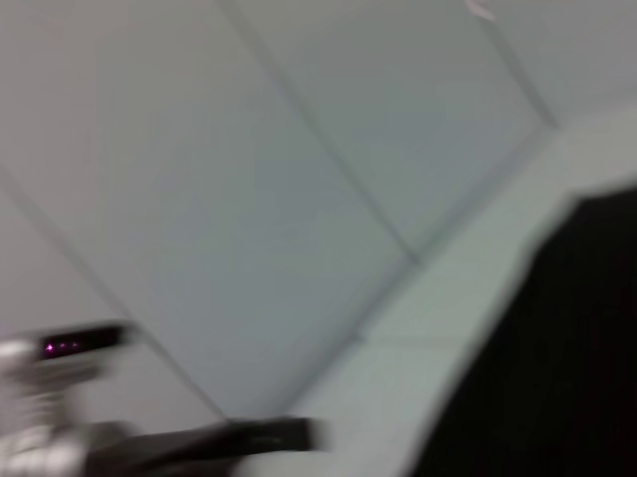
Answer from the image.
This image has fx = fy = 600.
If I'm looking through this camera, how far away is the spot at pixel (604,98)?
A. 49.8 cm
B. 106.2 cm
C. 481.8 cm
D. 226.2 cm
B
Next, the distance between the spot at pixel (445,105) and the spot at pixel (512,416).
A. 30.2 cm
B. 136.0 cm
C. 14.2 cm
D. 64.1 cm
D
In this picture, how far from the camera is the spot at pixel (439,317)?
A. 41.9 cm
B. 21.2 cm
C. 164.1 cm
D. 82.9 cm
D
